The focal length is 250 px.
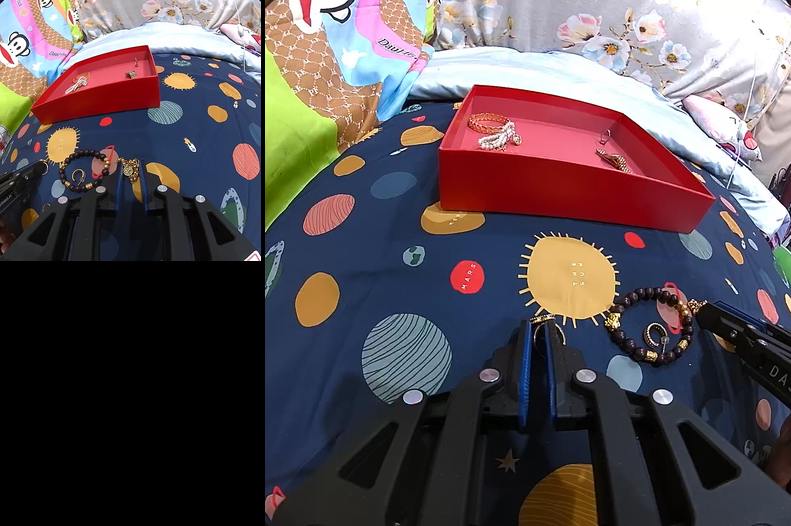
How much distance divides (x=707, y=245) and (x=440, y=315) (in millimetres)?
267

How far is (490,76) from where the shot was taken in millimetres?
388

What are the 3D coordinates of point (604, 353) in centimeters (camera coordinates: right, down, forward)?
(4.2, 5.0, 12.7)

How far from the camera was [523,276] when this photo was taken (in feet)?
0.49

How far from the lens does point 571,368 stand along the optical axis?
0.268ft

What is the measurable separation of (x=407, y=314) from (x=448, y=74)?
469mm

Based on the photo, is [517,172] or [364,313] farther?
[517,172]

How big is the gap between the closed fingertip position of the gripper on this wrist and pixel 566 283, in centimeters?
3.7

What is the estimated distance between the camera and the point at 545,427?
0.10m

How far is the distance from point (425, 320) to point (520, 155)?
11.1cm

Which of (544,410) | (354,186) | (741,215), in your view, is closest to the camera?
(544,410)

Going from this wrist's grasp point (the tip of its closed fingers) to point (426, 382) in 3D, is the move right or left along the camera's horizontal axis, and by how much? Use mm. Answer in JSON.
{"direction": "left", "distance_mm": 52}

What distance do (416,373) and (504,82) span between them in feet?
1.53

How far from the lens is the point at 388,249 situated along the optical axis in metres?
0.14

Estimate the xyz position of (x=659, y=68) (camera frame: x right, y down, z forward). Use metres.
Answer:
(0.624, -0.949, 0.798)

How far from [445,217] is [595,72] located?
1.08 metres

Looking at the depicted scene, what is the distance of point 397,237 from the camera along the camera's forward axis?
0.487 ft

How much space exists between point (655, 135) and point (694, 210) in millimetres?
302

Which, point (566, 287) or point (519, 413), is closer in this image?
point (519, 413)

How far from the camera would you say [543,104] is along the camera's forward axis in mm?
316

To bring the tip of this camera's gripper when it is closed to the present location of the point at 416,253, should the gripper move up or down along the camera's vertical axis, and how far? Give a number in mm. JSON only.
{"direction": "up", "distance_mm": 41}

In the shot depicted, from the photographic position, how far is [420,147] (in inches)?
9.03

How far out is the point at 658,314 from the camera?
15.3cm

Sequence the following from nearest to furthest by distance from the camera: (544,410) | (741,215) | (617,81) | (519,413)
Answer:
1. (519,413)
2. (544,410)
3. (741,215)
4. (617,81)

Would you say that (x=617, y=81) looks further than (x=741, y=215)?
Yes

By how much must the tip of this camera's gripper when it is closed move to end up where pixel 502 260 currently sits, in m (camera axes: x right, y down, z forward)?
(-0.020, -0.037, 0.023)

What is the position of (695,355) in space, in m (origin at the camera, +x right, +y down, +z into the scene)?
(0.115, 0.064, 0.135)
